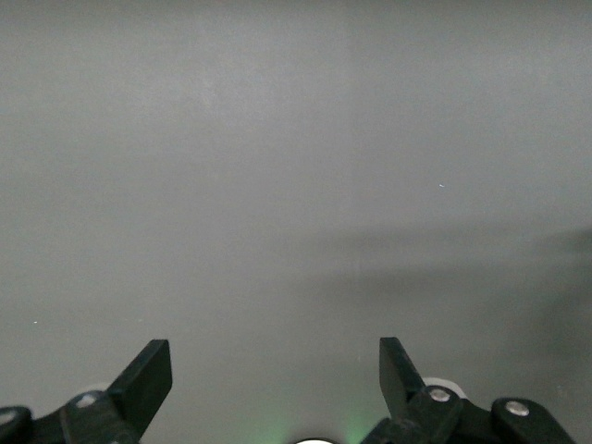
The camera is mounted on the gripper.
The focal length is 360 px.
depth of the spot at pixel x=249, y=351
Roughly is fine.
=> around 25 inches
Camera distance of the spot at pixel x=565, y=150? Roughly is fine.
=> around 21 inches
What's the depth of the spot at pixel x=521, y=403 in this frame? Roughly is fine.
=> around 4 inches
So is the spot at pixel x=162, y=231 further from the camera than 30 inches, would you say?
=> no
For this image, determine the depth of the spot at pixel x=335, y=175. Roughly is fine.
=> around 22 inches
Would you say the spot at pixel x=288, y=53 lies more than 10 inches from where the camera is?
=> yes
